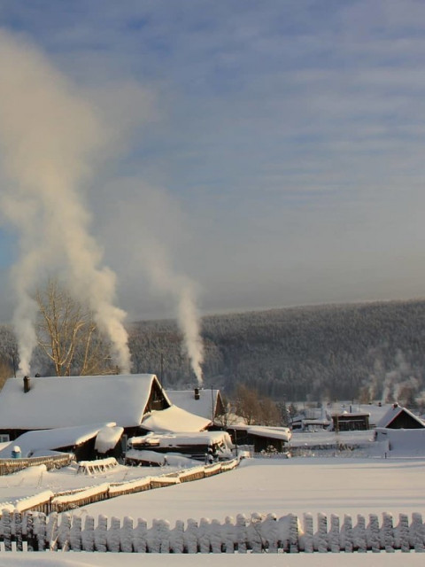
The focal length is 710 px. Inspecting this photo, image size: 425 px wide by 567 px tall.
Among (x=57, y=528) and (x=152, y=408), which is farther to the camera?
(x=152, y=408)

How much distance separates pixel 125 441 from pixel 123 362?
28.1m

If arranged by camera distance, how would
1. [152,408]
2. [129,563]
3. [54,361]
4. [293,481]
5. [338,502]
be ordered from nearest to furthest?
[129,563]
[338,502]
[293,481]
[152,408]
[54,361]

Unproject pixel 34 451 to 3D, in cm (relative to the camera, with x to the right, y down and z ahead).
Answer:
(-909, 859, 3647)

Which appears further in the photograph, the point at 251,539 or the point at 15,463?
the point at 15,463

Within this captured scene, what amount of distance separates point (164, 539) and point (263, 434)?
42.8 metres

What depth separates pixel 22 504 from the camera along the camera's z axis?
13086 mm

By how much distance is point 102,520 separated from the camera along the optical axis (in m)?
11.3

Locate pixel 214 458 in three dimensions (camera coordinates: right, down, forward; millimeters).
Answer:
(123, 9755, 39719)

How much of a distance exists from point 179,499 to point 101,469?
36.4 feet

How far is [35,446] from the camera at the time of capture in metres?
36.8

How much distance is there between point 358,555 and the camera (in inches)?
430

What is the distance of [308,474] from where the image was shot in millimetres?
29750

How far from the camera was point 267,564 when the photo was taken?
32.8ft

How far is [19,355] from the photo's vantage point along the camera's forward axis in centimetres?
6438

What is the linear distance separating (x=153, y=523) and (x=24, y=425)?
117 feet

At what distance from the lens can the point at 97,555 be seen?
10508 millimetres

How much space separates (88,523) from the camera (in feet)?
37.3

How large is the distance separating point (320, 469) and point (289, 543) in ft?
74.9

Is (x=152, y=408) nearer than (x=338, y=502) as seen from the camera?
No

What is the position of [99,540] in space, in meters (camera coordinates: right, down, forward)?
(-1.78, 4.05, 11.22)

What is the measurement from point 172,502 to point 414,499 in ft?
22.2

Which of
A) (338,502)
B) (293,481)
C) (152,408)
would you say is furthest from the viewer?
(152,408)
